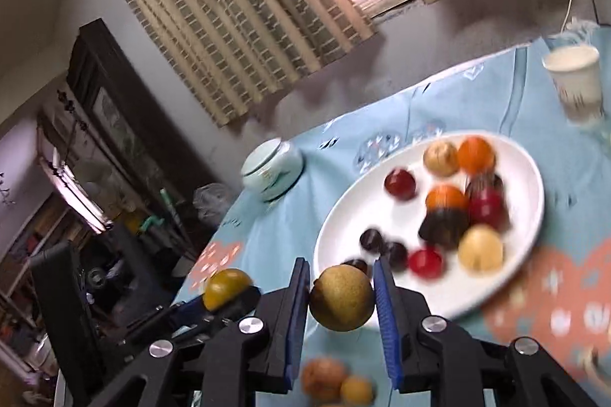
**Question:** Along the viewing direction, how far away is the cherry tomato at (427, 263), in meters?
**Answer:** 0.255

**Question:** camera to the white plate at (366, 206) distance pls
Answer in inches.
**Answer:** 15.8

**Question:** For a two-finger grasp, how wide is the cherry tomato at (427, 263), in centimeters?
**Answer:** 3.2

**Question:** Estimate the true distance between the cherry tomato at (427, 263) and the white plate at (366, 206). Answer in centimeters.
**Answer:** 15.8

